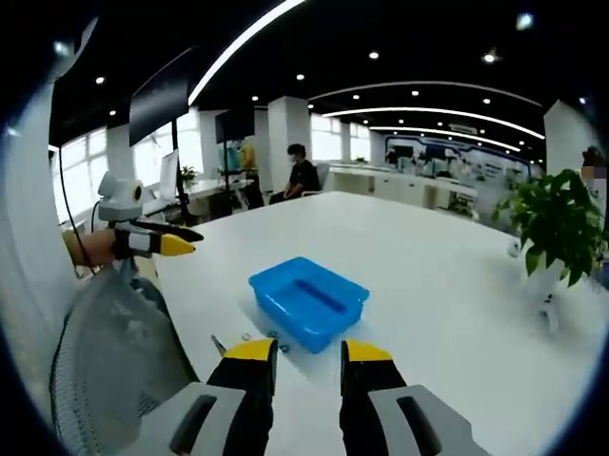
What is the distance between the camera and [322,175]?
2391 mm

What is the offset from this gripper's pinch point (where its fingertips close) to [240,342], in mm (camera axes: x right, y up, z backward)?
(-105, -88, -140)

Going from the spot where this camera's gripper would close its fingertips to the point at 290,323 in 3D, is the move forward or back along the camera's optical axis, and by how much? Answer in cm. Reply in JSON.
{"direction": "forward", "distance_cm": 14.0}

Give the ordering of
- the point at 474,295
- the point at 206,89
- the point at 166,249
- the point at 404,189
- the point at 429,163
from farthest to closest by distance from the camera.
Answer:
1. the point at 429,163
2. the point at 206,89
3. the point at 404,189
4. the point at 474,295
5. the point at 166,249

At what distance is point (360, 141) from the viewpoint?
541.8 cm

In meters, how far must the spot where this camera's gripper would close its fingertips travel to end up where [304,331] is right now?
0.12

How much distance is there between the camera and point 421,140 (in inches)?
161.67

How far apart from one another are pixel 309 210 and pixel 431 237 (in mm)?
537

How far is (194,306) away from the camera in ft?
1.09

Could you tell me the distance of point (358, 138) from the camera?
17.605 ft

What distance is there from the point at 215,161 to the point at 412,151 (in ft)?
15.68

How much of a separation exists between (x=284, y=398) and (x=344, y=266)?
0.33m

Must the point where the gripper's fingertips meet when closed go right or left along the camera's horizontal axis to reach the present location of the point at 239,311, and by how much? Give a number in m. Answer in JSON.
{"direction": "left", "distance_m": 0.124}

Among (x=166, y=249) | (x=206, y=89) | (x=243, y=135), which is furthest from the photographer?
(x=206, y=89)

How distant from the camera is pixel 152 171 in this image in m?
2.90

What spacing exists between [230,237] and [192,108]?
4253mm

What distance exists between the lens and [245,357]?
0.08m

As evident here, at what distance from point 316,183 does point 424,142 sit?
3.84m

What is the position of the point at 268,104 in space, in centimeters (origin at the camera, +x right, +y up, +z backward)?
(-83.4, 302.8, -356.1)

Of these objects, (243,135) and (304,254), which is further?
(243,135)

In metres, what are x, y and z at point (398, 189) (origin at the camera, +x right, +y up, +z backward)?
(1.214, 0.716, -2.429)

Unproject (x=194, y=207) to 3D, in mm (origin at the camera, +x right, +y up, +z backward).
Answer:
(-1726, 546, -2715)

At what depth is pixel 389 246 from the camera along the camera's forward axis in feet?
1.81

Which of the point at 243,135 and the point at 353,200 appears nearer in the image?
the point at 353,200

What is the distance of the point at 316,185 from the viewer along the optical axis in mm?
2399

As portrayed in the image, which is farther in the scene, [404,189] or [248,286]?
[404,189]

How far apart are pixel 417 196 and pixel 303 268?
2.44m
